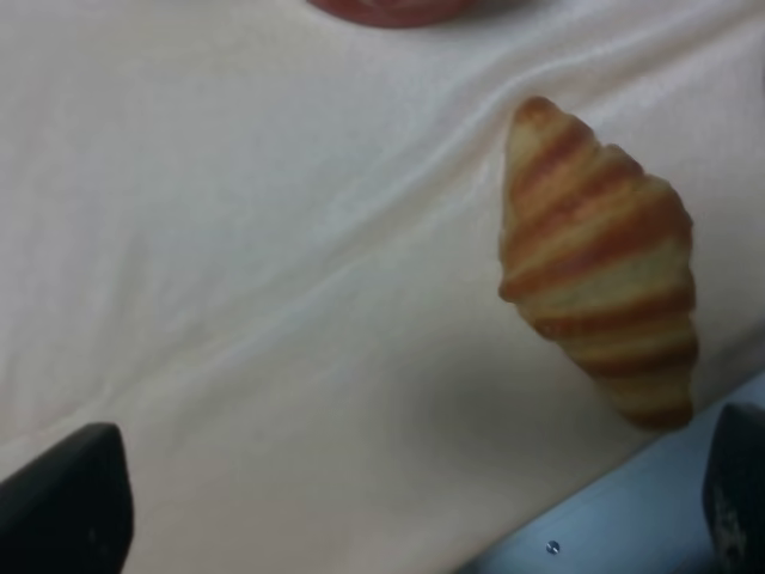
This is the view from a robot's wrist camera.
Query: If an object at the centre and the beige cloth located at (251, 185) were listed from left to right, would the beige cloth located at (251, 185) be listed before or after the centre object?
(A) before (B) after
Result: A
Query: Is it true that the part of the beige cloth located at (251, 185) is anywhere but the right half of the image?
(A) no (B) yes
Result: B
